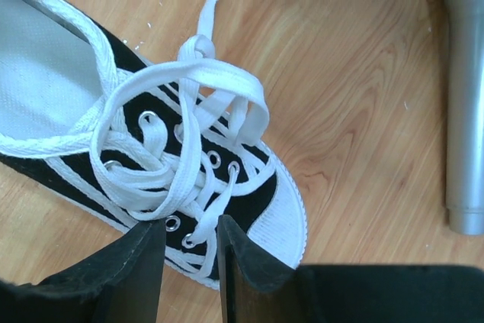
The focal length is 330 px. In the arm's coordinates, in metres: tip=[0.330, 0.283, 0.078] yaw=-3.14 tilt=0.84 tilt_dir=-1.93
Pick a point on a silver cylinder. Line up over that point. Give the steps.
Silver cylinder: pixel (479, 17)
Spot straight below the gripper: (185, 217)
Error right in the picture ≈ 0.228 m
Error up in the picture ≈ 0.126 m
Picture right, in the arm's axes = (cos(yaw), sin(yaw)) = (cos(-3.14), sin(-3.14)) = (-1.000, -0.002)
Picture up, in the arm's axes = (-sin(yaw), cos(yaw)) = (0.002, -1.000)
Move = error right * picture right + error up * picture up = 0.228 * (-1.000, -0.002) + 0.126 * (0.002, -1.000) = (-0.228, -0.126) m
Target = tip + move = (0.330, 0.283) + (-0.228, -0.126) = (0.102, 0.157) m
Distance to move = sqrt((-0.228)^2 + (-0.126)^2) = 0.260 m
Lined up to begin with (within 0.02 m)? 0.260 >= 0.02, so no
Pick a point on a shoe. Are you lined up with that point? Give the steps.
Shoe: pixel (10, 72)
Spot straight below the gripper: (185, 217)
Error right in the picture ≈ -0.075 m
Error up in the picture ≈ 0.068 m
Picture right, in the arm's axes = (cos(yaw), sin(yaw)) = (cos(-3.14), sin(-3.14)) = (-1.000, -0.002)
Picture up, in the arm's axes = (-sin(yaw), cos(yaw)) = (0.002, -1.000)
Move = error right * picture right + error up * picture up = -0.075 * (-1.000, -0.002) + 0.068 * (0.002, -1.000) = (0.075, -0.068) m
Target = tip + move = (0.330, 0.283) + (0.075, -0.068) = (0.405, 0.215) m
Distance to move = sqrt(0.075^2 + (-0.068)^2) = 0.101 m
Lined up (within 0.02 m)? 0.101 >= 0.02, so no
